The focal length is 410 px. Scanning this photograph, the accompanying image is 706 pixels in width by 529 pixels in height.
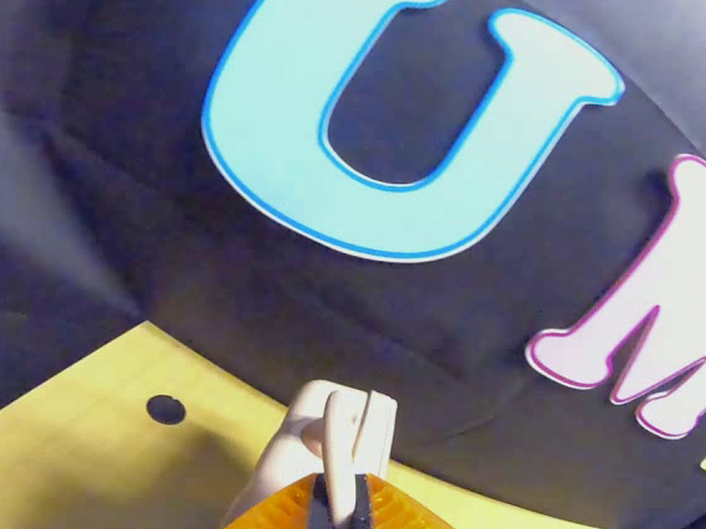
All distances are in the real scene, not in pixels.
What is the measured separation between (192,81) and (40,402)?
46.8 centimetres

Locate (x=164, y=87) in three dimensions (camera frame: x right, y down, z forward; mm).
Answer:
(-190, -212, 341)

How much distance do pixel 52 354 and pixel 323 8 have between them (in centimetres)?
68.1

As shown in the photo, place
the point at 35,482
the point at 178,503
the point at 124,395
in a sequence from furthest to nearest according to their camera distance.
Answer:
the point at 124,395, the point at 178,503, the point at 35,482

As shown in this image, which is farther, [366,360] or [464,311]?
[366,360]

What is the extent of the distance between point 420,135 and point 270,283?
0.807ft

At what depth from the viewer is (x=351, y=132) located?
333mm

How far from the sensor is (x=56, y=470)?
29.4 centimetres

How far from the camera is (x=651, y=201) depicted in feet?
0.993

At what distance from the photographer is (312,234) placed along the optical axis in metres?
0.380

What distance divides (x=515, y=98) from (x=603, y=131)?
0.091 m

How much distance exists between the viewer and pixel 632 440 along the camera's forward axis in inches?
16.44

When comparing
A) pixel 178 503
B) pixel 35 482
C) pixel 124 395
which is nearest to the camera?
pixel 35 482

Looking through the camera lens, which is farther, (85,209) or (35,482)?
(85,209)

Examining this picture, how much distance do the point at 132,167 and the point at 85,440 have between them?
0.380 meters

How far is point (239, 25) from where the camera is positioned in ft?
0.986

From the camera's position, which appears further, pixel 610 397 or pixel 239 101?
pixel 610 397

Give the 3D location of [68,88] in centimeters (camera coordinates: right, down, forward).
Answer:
(-35.6, -26.7, 36.5)

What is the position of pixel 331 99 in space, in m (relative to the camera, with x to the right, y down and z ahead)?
(-0.018, -0.164, 0.322)

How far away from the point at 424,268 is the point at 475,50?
0.239 metres

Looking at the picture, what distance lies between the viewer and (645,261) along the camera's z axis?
32.2 centimetres

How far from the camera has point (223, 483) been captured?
408 millimetres

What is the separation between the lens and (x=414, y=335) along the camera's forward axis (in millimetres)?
424
